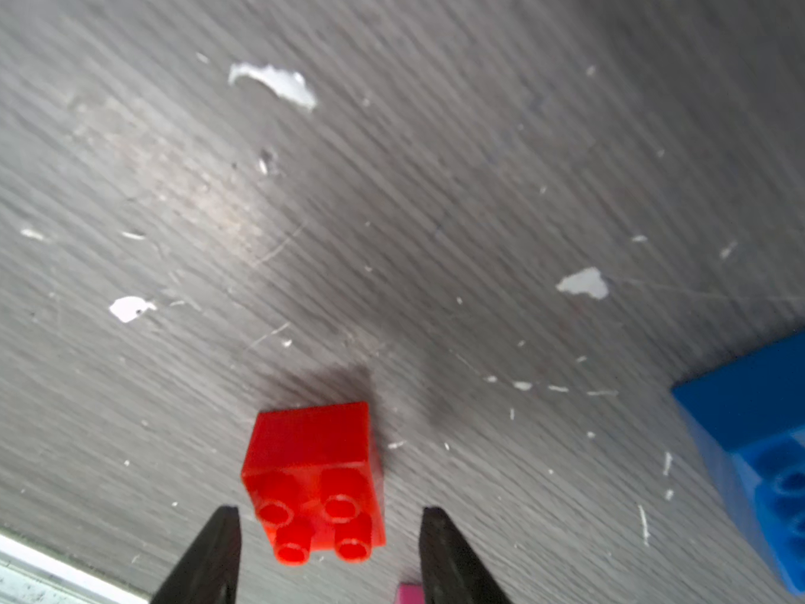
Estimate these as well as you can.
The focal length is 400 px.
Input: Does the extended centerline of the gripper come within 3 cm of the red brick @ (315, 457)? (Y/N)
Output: Y
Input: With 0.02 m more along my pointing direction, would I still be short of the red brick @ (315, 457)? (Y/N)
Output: N
